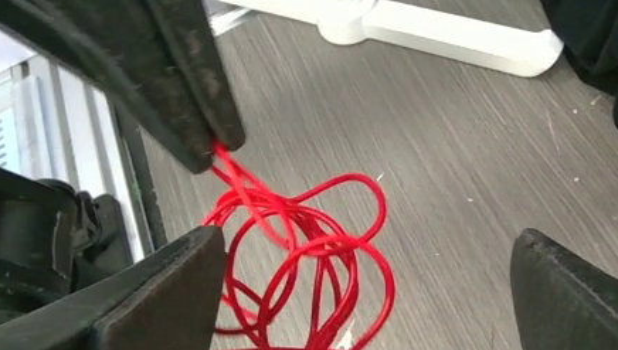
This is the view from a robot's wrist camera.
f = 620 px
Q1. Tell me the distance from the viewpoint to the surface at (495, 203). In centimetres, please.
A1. 41.4 centimetres

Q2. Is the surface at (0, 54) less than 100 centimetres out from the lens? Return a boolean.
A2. true

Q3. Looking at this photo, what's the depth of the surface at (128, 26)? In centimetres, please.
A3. 11.6 centimetres

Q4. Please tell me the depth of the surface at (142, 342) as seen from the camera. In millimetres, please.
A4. 102 millimetres

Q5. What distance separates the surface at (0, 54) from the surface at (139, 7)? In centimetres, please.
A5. 59.3 centimetres

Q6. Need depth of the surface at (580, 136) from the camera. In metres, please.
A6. 0.416 metres

